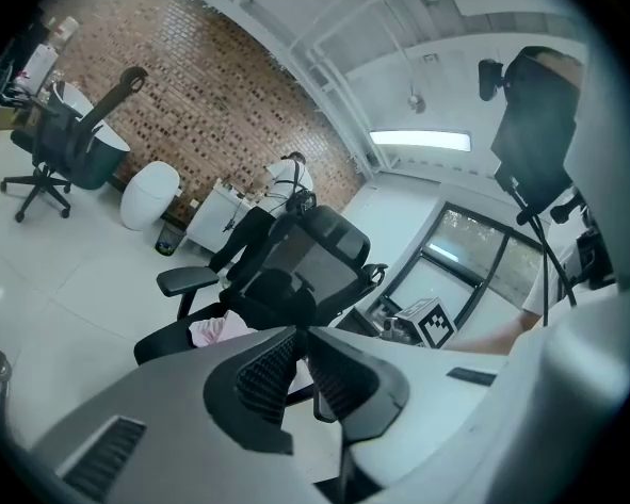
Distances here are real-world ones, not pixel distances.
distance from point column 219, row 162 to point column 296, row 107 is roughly 1.2 meters
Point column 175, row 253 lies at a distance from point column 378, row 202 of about 2.8 meters.
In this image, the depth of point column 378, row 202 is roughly 2.4 meters.
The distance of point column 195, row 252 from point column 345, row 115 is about 2.8 meters.
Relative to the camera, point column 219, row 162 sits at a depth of 1.5 meters.
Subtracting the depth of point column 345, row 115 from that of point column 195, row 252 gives -0.4 meters.
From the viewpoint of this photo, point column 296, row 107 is 1.6 meters away.
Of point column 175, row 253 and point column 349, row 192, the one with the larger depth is point column 349, row 192.
